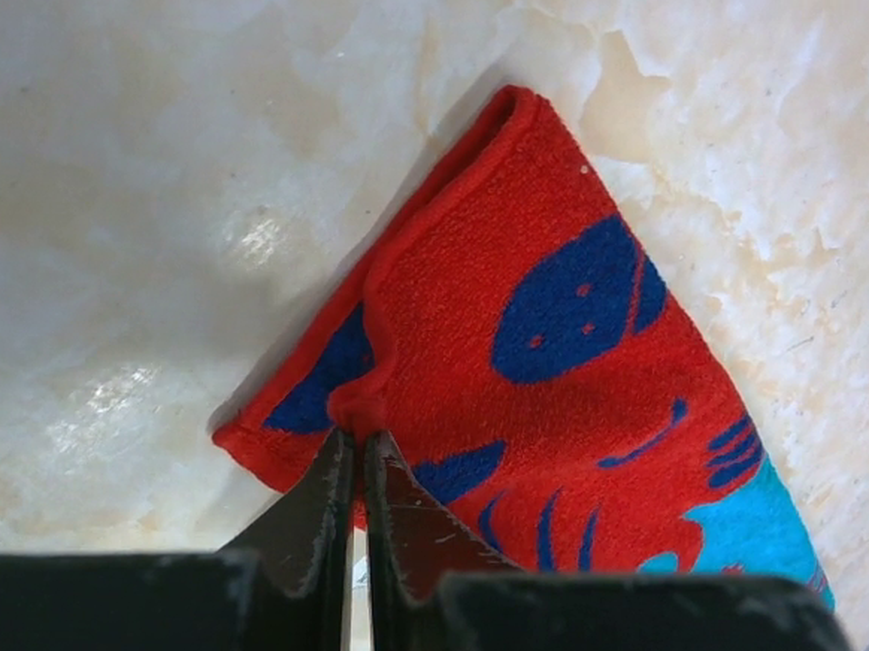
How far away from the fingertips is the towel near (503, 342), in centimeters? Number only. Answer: 6.5
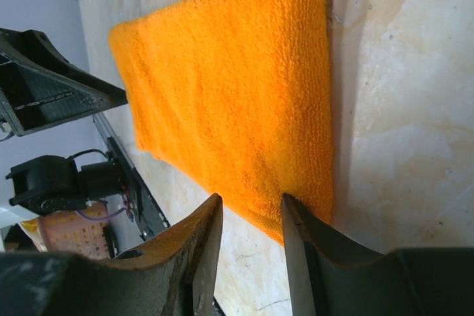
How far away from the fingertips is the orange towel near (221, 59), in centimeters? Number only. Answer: 8.3
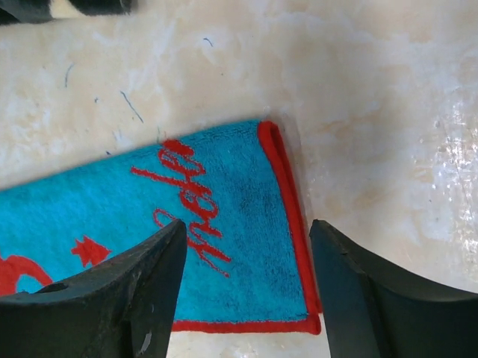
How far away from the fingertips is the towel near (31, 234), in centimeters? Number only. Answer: 20.9
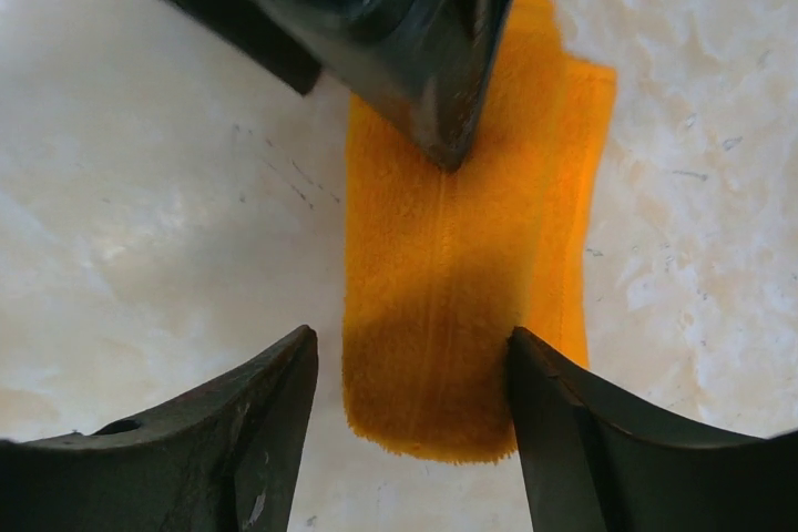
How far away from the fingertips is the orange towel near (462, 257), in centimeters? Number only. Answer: 3.2
